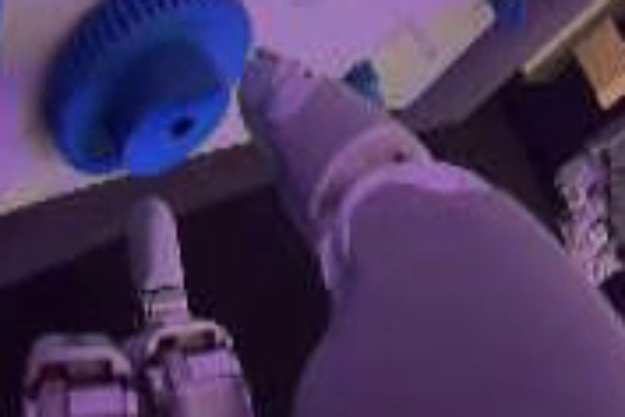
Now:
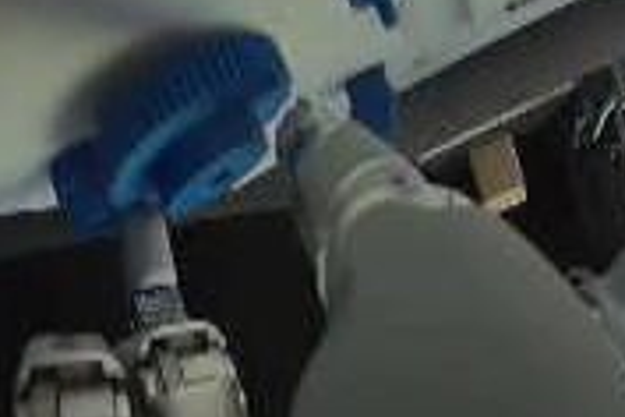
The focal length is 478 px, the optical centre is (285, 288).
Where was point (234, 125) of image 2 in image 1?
moved
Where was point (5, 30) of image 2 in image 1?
out of view
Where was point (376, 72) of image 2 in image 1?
out of view
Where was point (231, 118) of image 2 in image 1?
moved
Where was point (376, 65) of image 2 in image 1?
out of view
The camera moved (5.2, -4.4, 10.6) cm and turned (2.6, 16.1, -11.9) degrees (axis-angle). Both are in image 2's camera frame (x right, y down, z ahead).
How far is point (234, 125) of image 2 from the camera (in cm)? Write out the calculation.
In image 1: it moved, so can't triangulate
Estimated depth ~ 12.5 cm
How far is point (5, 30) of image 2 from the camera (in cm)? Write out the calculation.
In image 1: out of view, so can't triangulate
Estimated depth ~ 8.0 cm
